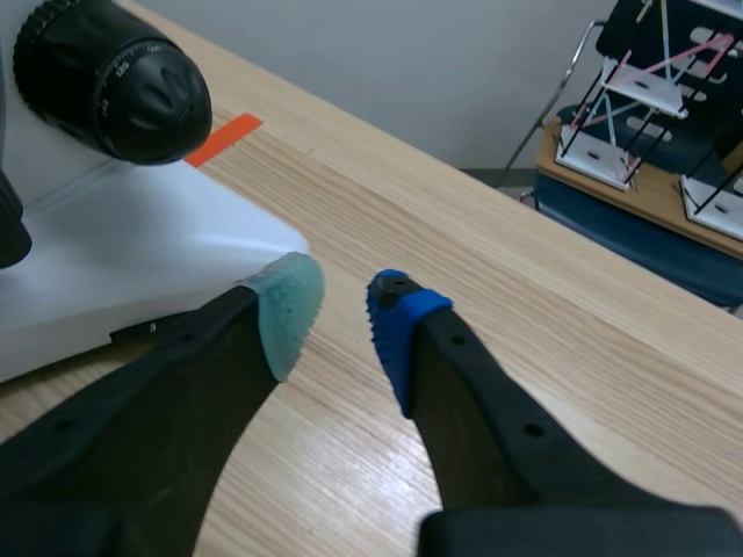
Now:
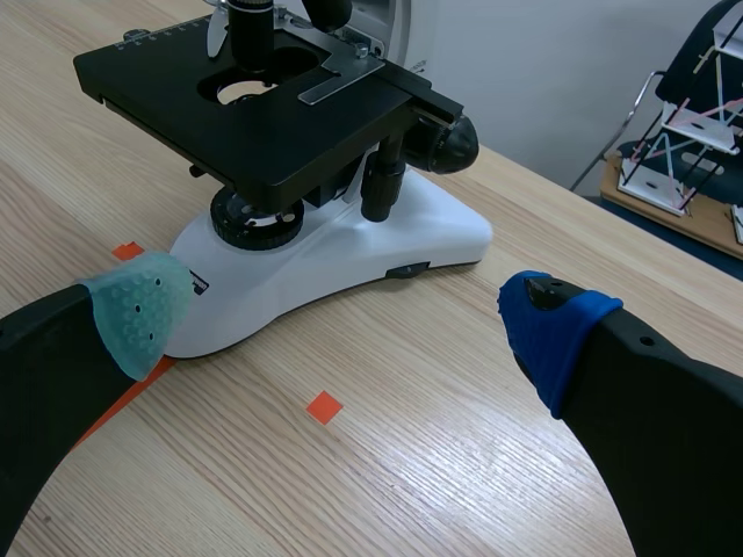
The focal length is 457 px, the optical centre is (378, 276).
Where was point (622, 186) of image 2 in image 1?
[561, 158]
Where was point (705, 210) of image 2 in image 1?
[652, 183]
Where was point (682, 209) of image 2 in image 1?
[626, 182]
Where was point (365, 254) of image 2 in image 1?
[27, 319]
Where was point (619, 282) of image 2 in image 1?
[521, 310]
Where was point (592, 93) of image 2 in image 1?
[528, 50]
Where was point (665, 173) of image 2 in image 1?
[608, 141]
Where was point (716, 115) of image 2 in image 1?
[662, 71]
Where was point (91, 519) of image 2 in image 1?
out of view
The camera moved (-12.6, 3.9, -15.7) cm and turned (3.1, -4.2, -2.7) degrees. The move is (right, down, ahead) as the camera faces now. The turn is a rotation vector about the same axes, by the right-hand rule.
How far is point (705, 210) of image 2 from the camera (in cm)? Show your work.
Same point in image 1: (652, 183)
Lens distortion: small
With the camera's turn undone = (652, 183) rotated by (-3.1, 4.2, 2.7) degrees = (701, 219)
Disparity in y = 219 − 210 = 9 px, too small to triangulate
Depth by eye ≈ 107.3 cm
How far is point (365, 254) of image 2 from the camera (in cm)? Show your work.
Same point in image 1: (27, 319)
Lens distortion: small
With the camera's turn undone = (27, 319) rotated by (-3.1, 4.2, 2.7) degrees = (74, 326)
Disparity in x = 74 − 365 = -291 px
Pixels from centre = 74 − 378 = -304 px
Depth = (focal length × move right − pixels from centre × move ahead) ÷ disparity = (457 × (-12.6) − (-304) × (-15.7)) ÷ (-291) = (-5758.2 − 4772.8) ÷ (-291) = -10531 ÷ (-291) = 36.2 cm
